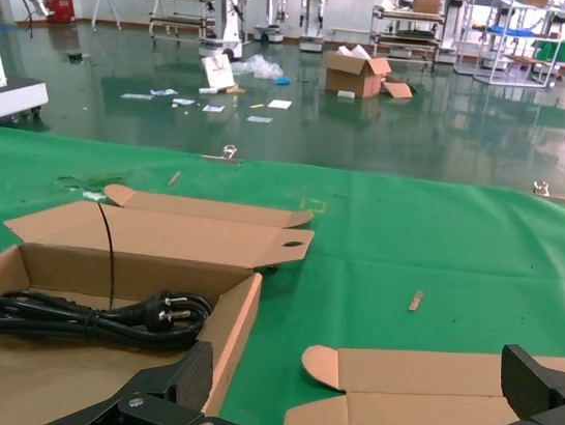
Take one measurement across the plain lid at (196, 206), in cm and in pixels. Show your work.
True span ≈ 29.2 cm
Edge pixels: (106, 194), (308, 222)
Apparent span = √((308 − 106)² + (222 − 194)²) = 204 px
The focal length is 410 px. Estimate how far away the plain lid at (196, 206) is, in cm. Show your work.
Distance = focal length × true span ÷ apparent span = 410 × 29.2 ÷ 204 = 58.7 cm
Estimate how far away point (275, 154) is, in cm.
283.0
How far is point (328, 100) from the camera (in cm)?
413.0
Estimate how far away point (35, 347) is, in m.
0.346
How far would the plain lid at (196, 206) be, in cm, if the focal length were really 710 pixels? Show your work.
Distance = focal length × true span ÷ apparent span = 710 × 29.2 ÷ 204 = 101.6 cm
